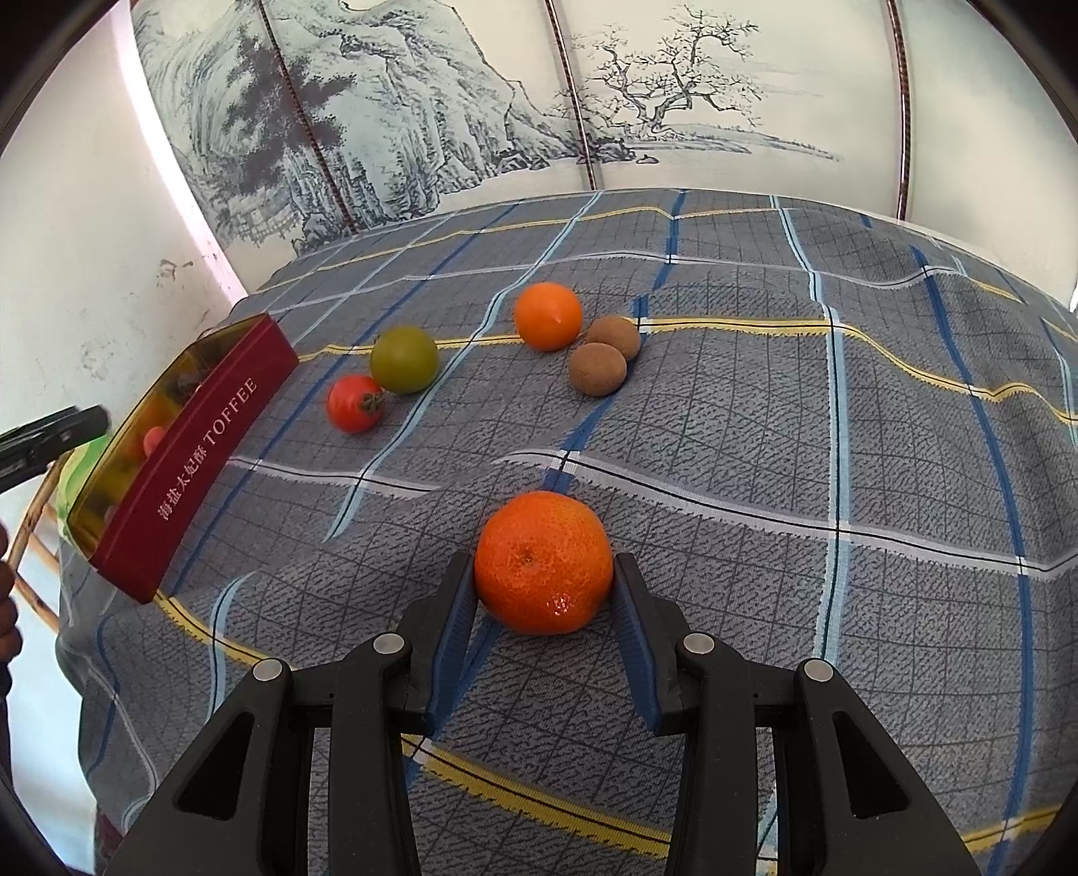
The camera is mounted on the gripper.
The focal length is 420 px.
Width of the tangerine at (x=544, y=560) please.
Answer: The tangerine at (x=544, y=560) measures 3.7 cm across.
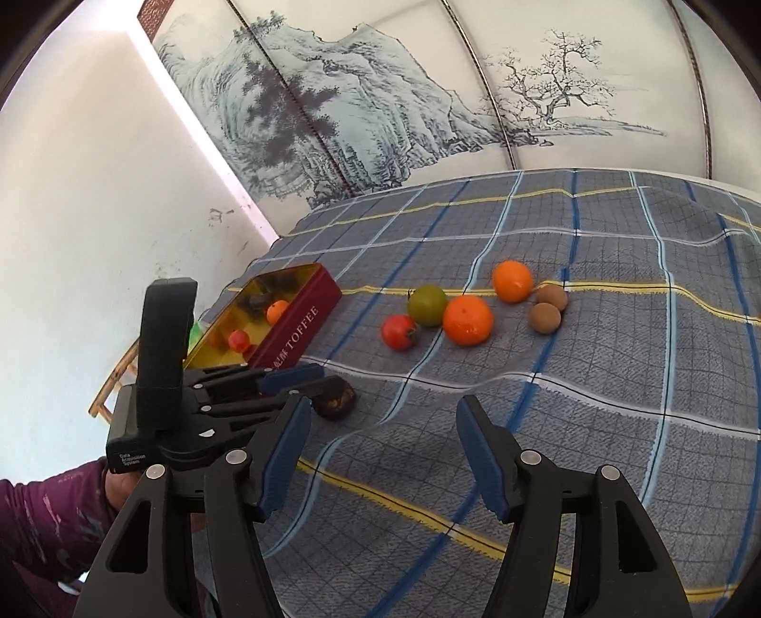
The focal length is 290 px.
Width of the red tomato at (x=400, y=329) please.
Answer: The red tomato at (x=400, y=329) measures 3.2 cm across.
